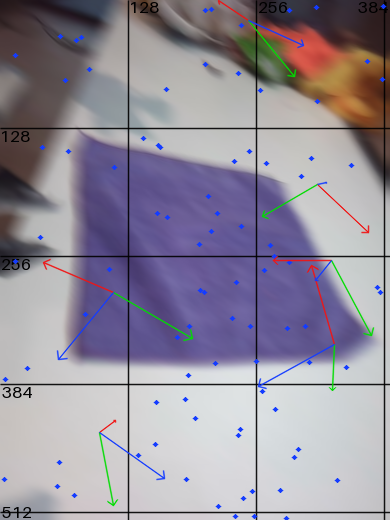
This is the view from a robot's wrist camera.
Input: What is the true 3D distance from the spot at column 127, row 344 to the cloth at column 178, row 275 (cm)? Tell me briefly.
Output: 9.1 cm or so.
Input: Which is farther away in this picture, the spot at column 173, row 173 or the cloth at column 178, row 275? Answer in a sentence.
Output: The more distant is the spot at column 173, row 173.
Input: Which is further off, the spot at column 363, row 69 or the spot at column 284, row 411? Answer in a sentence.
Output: I'd go with the spot at column 363, row 69.
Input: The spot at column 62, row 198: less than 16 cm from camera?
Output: no
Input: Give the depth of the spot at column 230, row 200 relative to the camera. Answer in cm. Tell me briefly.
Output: Maybe 47.6 cm.
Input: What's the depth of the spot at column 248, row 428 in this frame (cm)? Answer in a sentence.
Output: The camera is 28.0 cm from the spot at column 248, row 428.
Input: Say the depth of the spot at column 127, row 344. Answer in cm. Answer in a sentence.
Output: It's 29.1 cm away.
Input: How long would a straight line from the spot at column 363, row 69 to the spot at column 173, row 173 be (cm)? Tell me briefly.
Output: About 62.8 cm.
